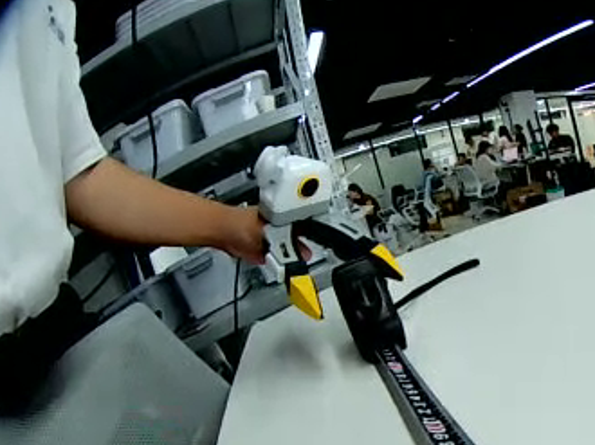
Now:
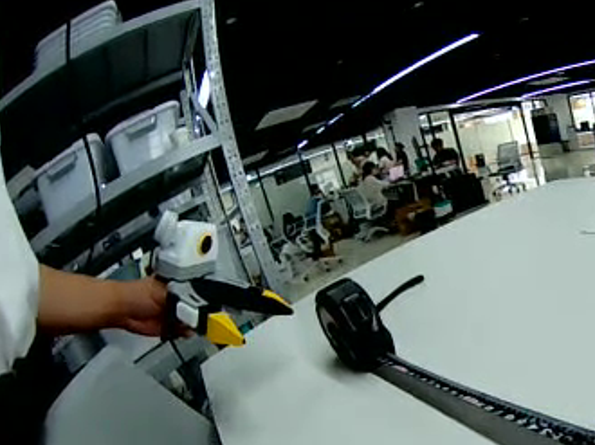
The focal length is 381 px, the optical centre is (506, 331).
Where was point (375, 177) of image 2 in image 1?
[489, 157]
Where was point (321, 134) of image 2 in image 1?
[436, 110]
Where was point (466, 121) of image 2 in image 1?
[584, 110]
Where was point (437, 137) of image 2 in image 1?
[553, 123]
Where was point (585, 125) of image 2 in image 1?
out of view
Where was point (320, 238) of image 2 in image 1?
[427, 212]
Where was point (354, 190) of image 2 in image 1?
[467, 168]
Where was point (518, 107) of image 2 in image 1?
out of view
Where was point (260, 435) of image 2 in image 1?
[255, 410]
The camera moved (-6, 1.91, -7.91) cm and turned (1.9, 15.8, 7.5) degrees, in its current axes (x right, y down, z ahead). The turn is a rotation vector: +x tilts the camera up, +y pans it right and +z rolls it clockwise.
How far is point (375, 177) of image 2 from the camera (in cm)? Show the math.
Match in image 1: (489, 157)
Lens distortion: too large to triangulate
Estimated depth ≈ 506.0 cm
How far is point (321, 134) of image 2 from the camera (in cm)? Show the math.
Match in image 1: (436, 110)
Lens distortion: too large to triangulate
Estimated depth ≈ 497.8 cm
